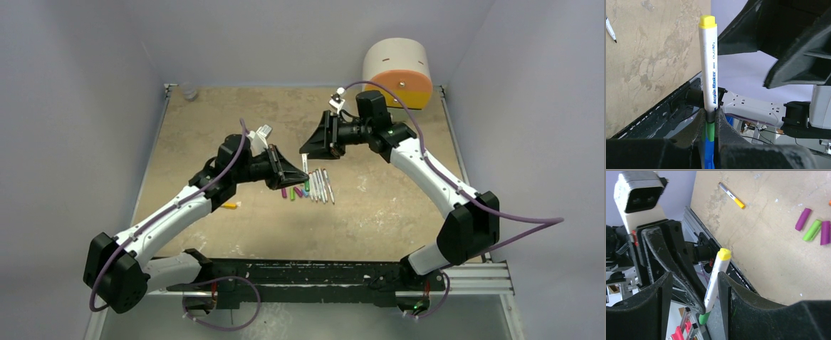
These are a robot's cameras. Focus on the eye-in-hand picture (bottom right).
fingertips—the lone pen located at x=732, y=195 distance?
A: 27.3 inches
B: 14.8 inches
B
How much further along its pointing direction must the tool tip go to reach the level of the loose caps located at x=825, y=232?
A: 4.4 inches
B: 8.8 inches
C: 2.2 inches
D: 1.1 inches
A
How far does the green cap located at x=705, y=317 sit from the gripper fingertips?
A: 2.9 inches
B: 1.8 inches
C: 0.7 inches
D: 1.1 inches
A
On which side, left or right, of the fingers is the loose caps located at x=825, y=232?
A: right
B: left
A
